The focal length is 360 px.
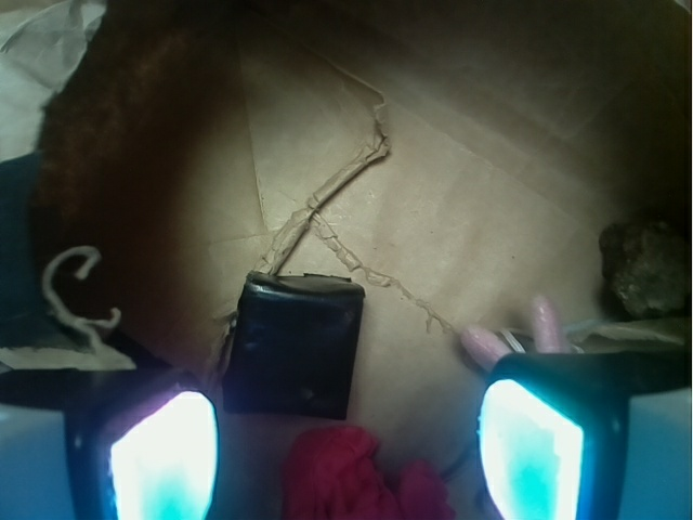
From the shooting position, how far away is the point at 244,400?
115 millimetres

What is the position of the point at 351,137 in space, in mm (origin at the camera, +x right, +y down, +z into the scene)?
(9, -51, 142)

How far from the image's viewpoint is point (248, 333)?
0.115 metres

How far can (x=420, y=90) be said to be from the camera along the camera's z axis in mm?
138

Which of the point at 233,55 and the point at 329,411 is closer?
the point at 329,411

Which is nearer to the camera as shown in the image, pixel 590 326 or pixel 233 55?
pixel 590 326

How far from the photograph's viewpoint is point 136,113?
14.7 centimetres

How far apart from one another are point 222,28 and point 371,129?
0.079 meters

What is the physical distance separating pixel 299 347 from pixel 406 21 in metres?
0.125

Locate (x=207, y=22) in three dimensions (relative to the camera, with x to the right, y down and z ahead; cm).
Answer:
(-5.2, -10.4, 14.6)

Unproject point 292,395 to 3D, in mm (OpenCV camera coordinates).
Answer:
(-12, 43, 118)

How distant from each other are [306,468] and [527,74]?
0.157 m

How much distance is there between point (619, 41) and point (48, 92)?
7.53 inches

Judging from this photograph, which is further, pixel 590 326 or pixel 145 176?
pixel 145 176

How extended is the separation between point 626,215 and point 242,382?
0.150m

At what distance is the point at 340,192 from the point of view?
0.465 ft

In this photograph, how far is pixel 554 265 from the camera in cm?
13.1

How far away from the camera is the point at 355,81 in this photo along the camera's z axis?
142mm

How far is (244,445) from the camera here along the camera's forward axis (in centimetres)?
13.8

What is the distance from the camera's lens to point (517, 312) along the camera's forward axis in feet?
0.434

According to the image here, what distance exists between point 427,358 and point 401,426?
0.028m
